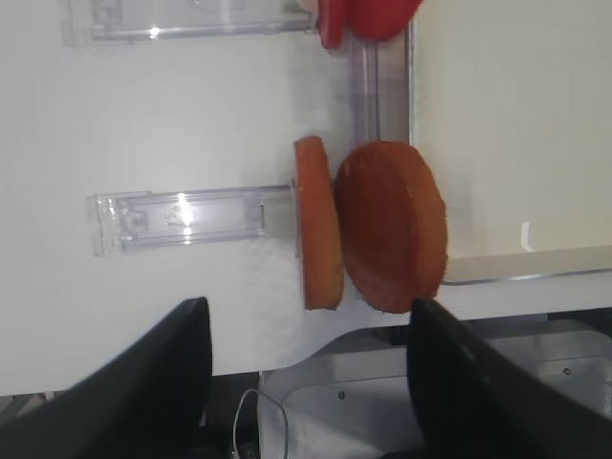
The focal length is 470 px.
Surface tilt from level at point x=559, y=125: 1 deg
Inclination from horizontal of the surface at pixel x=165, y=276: 0 deg
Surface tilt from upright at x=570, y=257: 24 deg
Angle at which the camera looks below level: 77 deg
